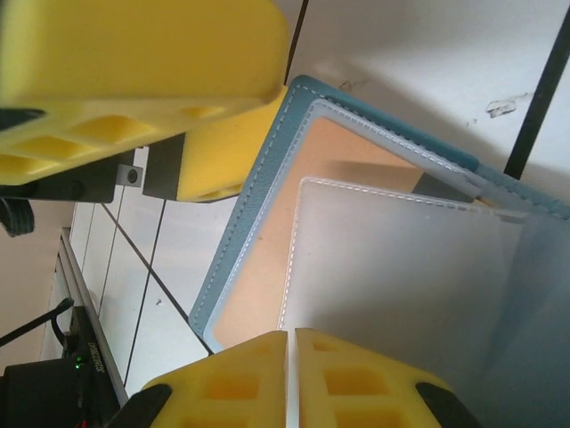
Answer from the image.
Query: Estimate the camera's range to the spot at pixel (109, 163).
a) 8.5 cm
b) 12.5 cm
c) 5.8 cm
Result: b
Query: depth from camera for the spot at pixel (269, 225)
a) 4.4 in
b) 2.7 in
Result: a
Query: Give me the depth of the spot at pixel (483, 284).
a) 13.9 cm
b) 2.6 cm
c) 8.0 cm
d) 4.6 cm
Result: c
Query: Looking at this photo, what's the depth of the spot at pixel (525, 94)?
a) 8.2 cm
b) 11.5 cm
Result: a
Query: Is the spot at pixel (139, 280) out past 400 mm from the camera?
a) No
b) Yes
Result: a
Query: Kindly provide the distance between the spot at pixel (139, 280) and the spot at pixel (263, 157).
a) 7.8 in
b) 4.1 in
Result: a
